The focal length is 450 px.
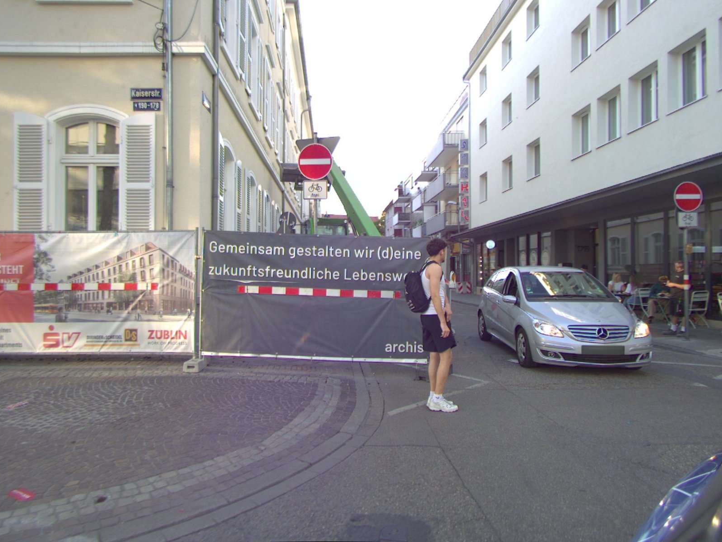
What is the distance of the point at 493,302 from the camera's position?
939cm

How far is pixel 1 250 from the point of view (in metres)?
6.32

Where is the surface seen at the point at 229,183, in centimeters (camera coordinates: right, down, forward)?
(-292, -185, 966)

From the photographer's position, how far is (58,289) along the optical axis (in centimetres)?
634

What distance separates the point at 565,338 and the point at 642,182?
7479 mm

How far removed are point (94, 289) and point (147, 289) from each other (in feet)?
2.63

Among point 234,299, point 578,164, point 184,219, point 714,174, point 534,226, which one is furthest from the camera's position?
point 534,226

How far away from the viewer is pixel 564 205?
634 inches

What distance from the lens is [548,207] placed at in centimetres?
1712

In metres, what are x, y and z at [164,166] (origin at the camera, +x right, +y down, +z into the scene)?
(-3.19, -1.64, 7.05)

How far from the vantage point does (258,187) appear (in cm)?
1264

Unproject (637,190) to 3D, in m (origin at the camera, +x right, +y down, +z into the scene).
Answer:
(7.72, -2.18, 13.17)

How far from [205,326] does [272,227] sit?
30.8 feet

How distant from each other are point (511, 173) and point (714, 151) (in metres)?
13.3

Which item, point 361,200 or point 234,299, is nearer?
point 234,299

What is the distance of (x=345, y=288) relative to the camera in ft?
21.4

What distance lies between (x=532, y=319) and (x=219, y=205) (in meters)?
5.65

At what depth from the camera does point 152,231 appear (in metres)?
6.94

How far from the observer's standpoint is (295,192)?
26.6m

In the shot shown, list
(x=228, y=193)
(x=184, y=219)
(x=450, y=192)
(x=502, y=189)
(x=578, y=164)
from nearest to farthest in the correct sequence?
(x=184, y=219) < (x=228, y=193) < (x=578, y=164) < (x=502, y=189) < (x=450, y=192)

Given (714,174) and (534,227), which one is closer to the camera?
(714,174)

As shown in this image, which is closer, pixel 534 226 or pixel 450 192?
pixel 534 226

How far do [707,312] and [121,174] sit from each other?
13603mm
